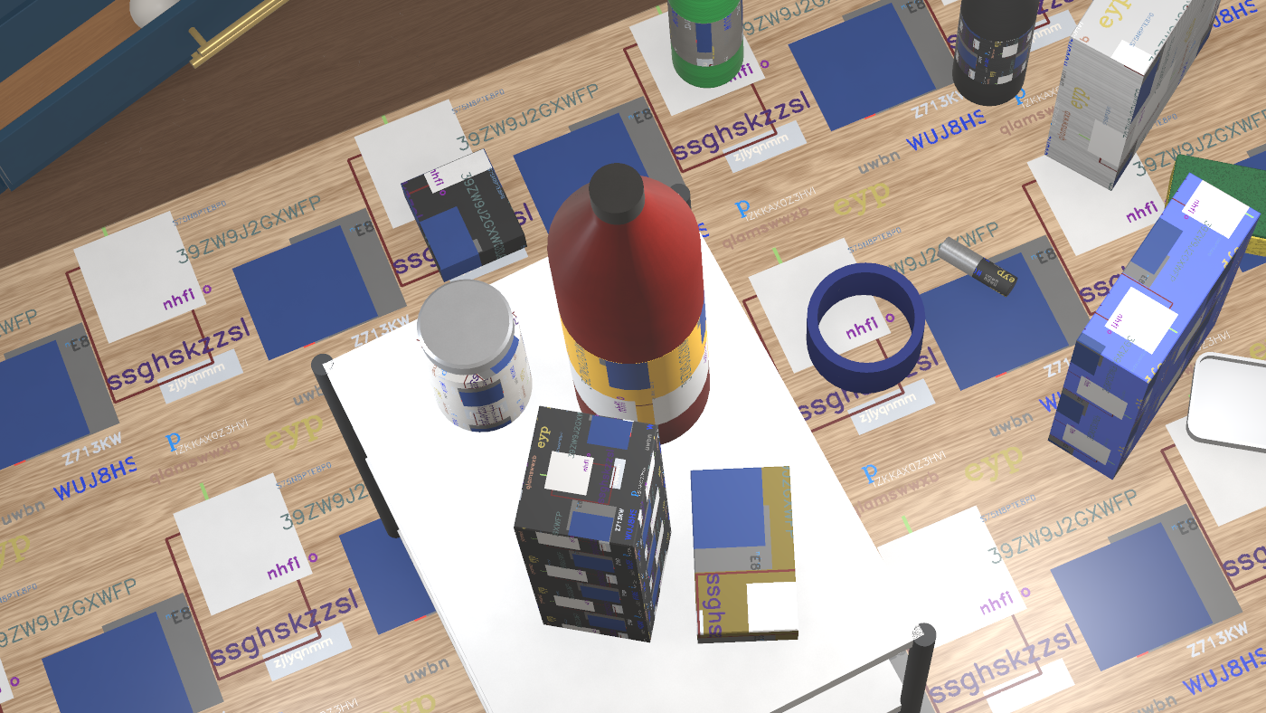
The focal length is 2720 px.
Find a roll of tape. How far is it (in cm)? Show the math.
Location: (874, 286)
Endpoints: (865, 262), (865, 393)
Size in pixels = 393 - 262 = 131 px
True size: about 10.2 cm
Depth = focal length * true size / size in pixels = 2720 * 10.2 / 131 = 211.8 cm
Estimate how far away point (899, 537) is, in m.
2.11
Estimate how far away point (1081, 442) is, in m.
2.09
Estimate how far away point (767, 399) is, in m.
1.76
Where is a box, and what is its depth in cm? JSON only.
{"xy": [594, 522], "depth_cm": 151.9}
